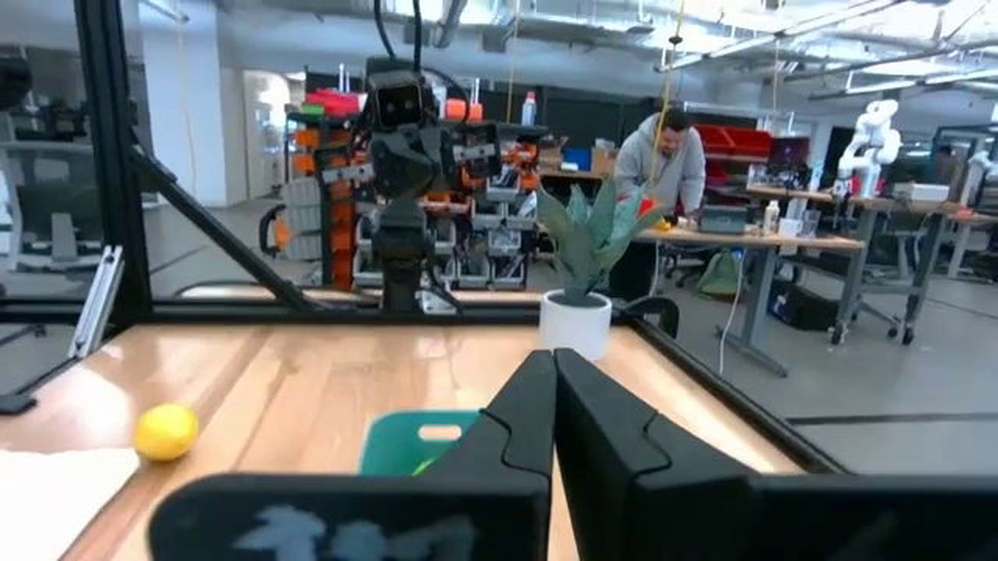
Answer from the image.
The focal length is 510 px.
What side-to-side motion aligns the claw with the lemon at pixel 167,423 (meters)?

0.273 m to the left

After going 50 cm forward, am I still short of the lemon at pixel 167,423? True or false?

false

